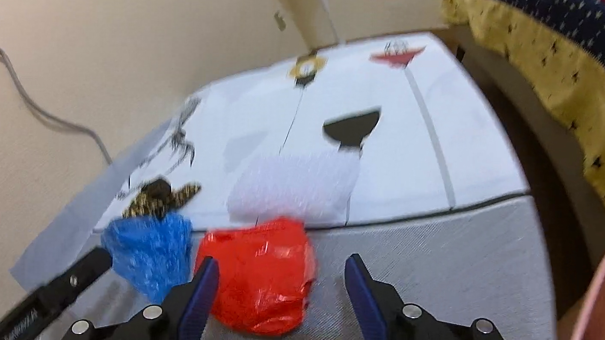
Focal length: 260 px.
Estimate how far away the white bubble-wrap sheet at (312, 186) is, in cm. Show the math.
True size ≈ 9.3 cm
Edge pixels: (233, 186), (355, 186)
Size in the image = 355 − 233 = 122 px
Depth = focal length × true size ÷ size in the image = 260 × 9.3 ÷ 122 = 19.8 cm
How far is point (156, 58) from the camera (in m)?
0.436
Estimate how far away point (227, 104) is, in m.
0.383
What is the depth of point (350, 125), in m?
0.223
